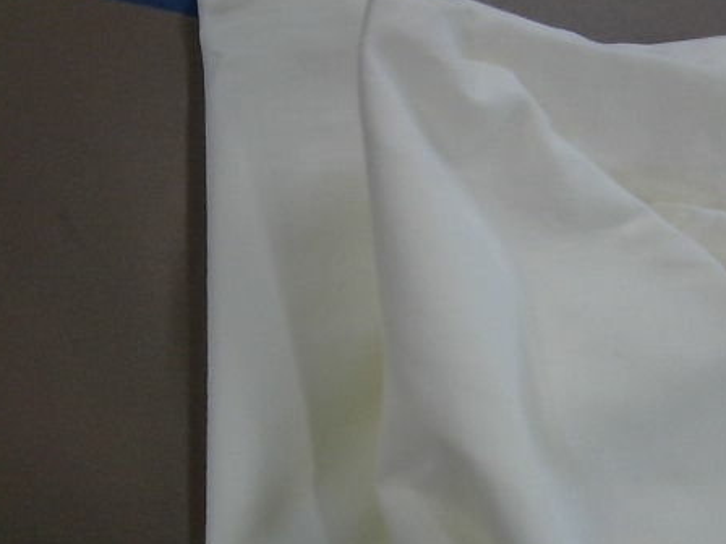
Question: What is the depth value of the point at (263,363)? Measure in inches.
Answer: I'd say 7.5 in.

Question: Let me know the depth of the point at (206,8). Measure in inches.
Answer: Approximately 8.5 in.

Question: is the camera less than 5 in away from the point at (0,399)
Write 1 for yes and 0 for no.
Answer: 0

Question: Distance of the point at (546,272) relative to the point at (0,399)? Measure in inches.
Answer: It comes to 5.7 in.

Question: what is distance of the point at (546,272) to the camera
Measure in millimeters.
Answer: Estimated at 218 mm.

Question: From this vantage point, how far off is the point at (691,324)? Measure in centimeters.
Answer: Its depth is about 22.3 cm.

